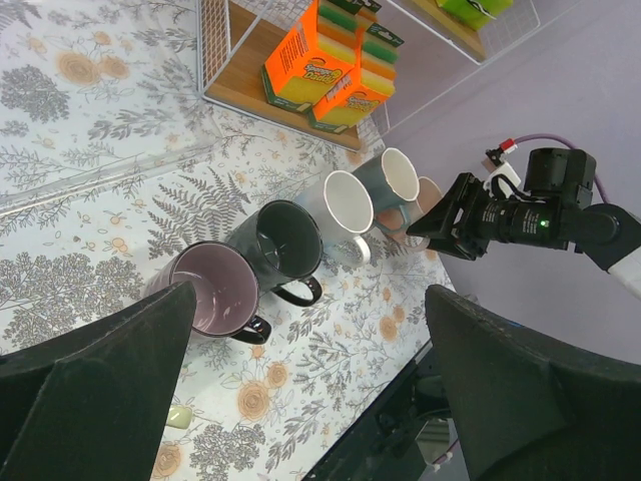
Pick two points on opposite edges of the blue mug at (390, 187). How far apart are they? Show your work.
Actual size: about 11.0 cm
Opposite edges: (377, 156), (407, 227)
Apparent size = sqrt((407 - 377)^2 + (227 - 156)^2) = 77 px
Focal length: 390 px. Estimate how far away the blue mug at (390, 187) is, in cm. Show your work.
Depth = focal length * actual size / apparent size = 390 * 11.0 / 77 = 55.7 cm
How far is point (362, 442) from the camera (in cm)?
51.2
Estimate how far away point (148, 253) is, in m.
0.414
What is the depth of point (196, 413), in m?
0.395
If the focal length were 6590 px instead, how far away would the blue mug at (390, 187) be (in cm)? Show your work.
Depth = focal length * actual size / apparent size = 6590 * 11.0 / 77 = 941.4 cm
